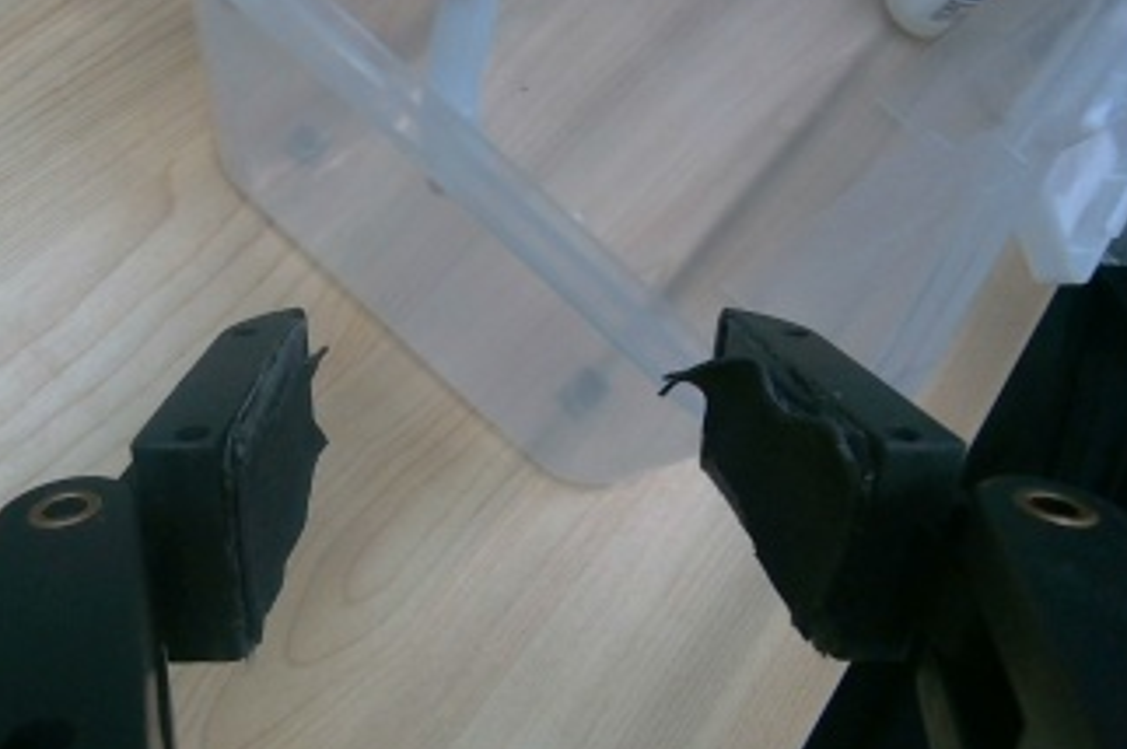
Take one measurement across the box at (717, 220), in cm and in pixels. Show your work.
True size ≈ 24.5 cm
Endpoints: (274, 220), (1121, 220)
Apparent size = 1121 − 274 = 847 px
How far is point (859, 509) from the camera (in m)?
0.076
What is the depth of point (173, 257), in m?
0.222
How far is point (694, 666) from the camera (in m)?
0.221
